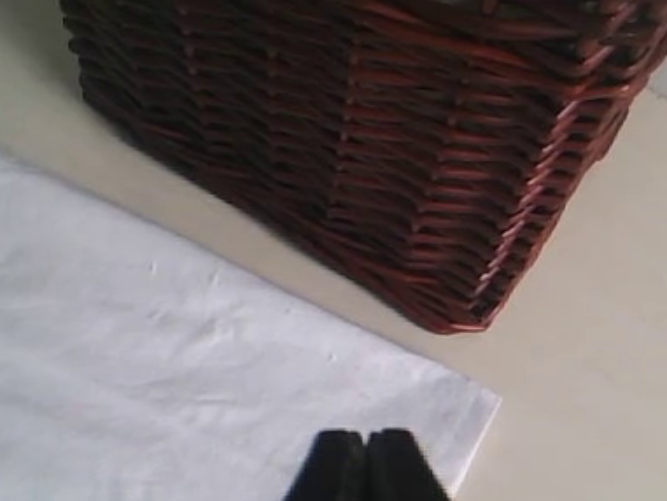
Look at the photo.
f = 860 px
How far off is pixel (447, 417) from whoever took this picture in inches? 17.0 inches
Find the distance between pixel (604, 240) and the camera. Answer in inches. 19.6 inches
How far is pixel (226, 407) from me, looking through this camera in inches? 16.7 inches
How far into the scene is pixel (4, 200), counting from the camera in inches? 18.8 inches
